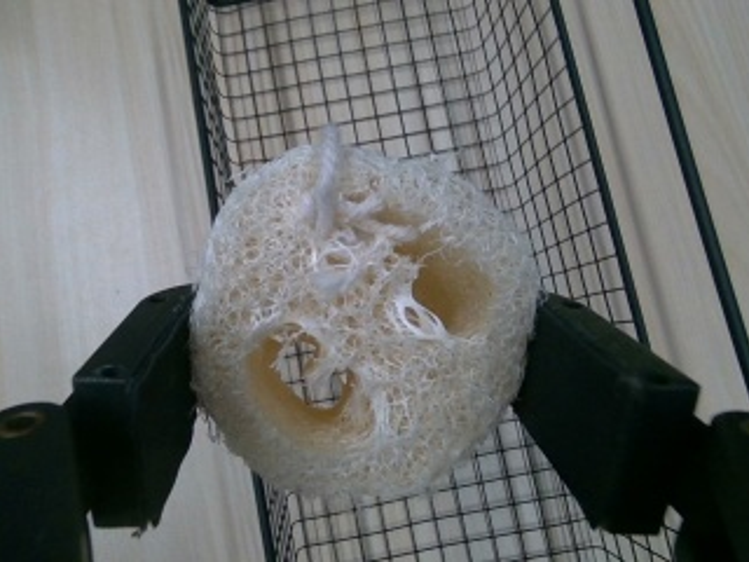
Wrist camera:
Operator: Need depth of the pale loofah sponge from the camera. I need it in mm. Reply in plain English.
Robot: The distance from the camera to the pale loofah sponge is 70 mm.
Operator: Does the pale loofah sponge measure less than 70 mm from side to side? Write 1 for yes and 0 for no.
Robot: 1
